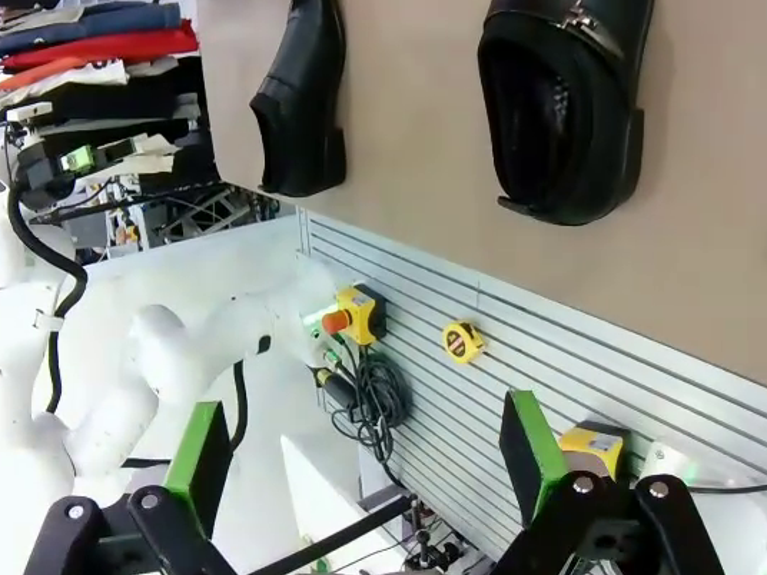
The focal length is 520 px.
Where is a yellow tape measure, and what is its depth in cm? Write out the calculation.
Pixel: (462, 342)
Endpoints: (450, 323), (473, 358)
Size in the image = √((473 − 450)² + (358 − 323)²) = 42 px
Real size ≈ 5.9 cm
Depth = focal length × real size ÷ size in the image = 520 × 5.9 ÷ 42 = 73.0 cm
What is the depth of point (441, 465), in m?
0.873
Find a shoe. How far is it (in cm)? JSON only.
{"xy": [571, 12], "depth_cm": 24.8}
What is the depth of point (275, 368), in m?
1.870
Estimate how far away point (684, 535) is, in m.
0.076
